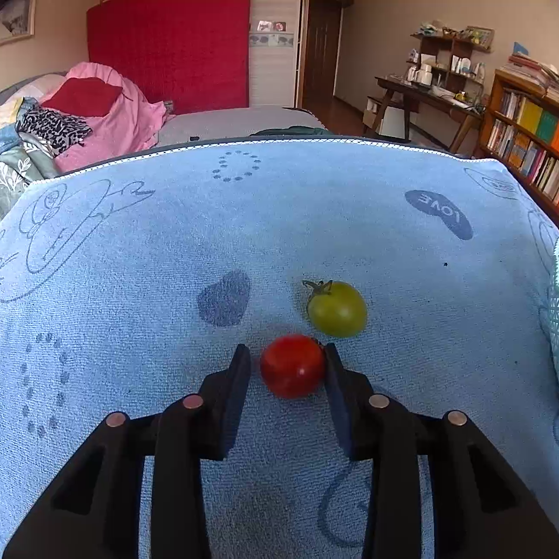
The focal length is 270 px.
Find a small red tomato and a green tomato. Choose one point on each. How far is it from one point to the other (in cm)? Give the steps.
Small red tomato: at (292, 363), depth ≈ 10.5 cm
Green tomato: at (337, 309), depth ≈ 12.2 cm
Gap across the image ≈ 3.0 cm
Depth gap = 12.2 - 10.5 = 1.7 cm
Distance = sqrt(gap across the image^2 + depth gap^2) = sqrt(3.0^2 + 1.7^2) = 3.4 cm
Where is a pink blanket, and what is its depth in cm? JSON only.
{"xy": [129, 127], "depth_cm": 102.4}
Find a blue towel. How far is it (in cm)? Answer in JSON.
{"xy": [122, 282], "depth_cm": 14.4}
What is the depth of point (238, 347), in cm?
11.4
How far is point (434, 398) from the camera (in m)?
0.115
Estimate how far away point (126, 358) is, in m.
0.117
